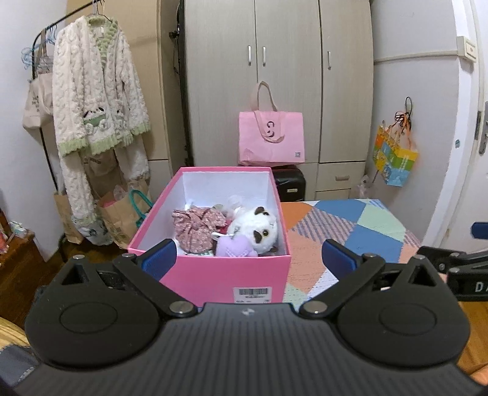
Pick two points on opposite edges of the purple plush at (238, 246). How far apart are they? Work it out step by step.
True size ≈ 5.2 cm
Edges: (216, 246), (252, 246)
Size in the image = 252 - 216 = 36 px
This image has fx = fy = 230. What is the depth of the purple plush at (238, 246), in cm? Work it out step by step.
Distance from the camera = focal length * true size / size in the image = 230 * 5.2 / 36 = 33.2 cm
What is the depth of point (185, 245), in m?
0.389
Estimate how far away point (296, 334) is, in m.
0.049
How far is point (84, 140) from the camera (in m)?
0.713
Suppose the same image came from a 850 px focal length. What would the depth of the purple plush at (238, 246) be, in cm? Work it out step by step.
Distance from the camera = focal length * true size / size in the image = 850 * 5.2 / 36 = 122.8 cm
